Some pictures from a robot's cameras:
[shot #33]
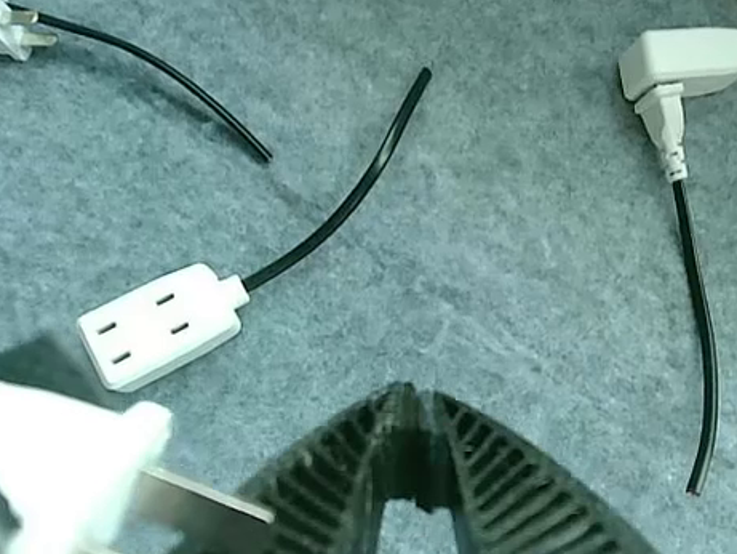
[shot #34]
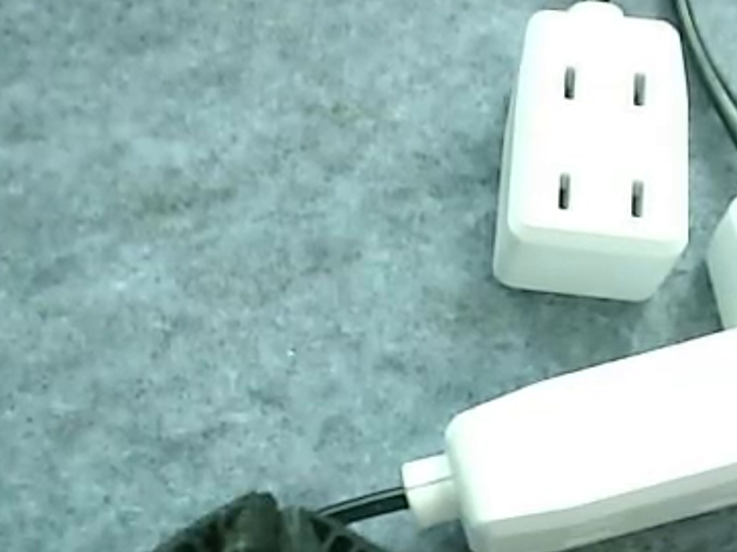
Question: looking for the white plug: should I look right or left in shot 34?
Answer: right

